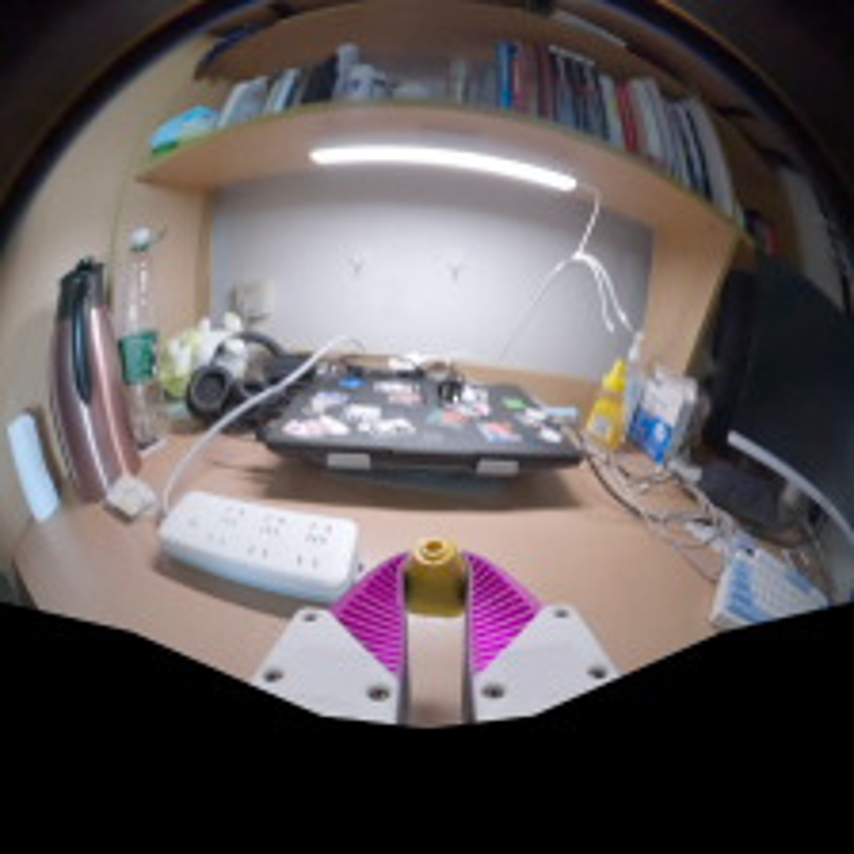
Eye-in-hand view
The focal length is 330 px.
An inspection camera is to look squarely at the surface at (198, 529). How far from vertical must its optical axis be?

0 degrees.

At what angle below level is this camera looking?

25 degrees.

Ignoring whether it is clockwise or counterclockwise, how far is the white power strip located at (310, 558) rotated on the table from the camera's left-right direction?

1 degree.

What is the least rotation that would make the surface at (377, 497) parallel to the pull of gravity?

90 degrees.

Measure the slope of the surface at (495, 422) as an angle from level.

0 degrees.

